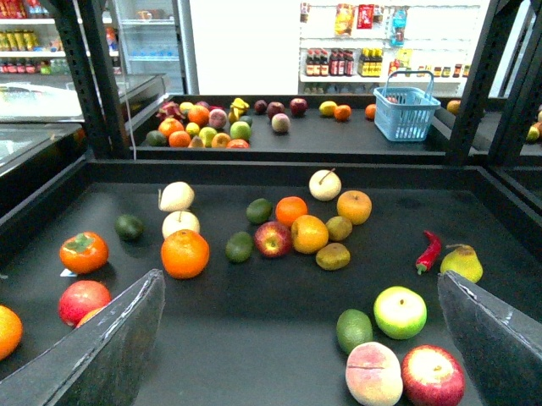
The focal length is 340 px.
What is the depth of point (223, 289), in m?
0.66
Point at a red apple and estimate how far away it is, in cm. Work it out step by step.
Location: (273, 239)
Opposite edges: (267, 222), (279, 257)
Size in pixels = sqrt((279 - 267)**2 + (257 - 222)**2) = 37 px
Physical size ~ 7.9 cm
Distance from the camera = focal length * physical size / size in pixels = 340 * 7.9 / 37 = 72.6 cm
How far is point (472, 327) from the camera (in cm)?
8.7
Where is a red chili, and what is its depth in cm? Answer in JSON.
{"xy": [429, 250], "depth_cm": 73.1}
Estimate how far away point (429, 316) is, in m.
0.60
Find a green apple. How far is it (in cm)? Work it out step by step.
Location: (400, 312)
Opposite edges: (373, 312), (427, 312)
Size in pixels = 427 - 373 = 54 px
Physical size ~ 8.4 cm
Distance from the camera = focal length * physical size / size in pixels = 340 * 8.4 / 54 = 52.9 cm
